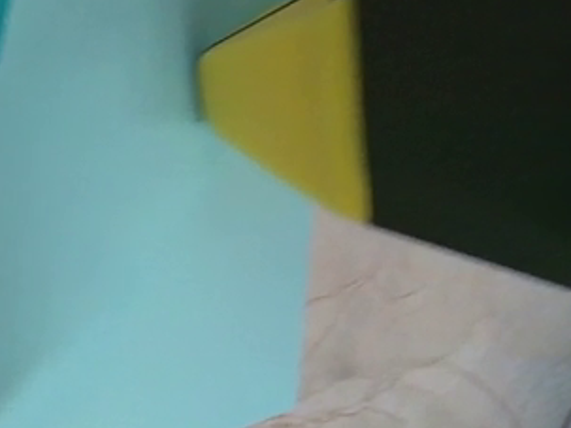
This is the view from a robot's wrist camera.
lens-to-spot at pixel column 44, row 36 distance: 10.8 cm
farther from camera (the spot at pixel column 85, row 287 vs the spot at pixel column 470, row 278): The spot at pixel column 470, row 278
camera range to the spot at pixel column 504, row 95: 10.5 cm
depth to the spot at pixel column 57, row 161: 11.2 cm
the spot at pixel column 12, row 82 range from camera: 10.4 cm
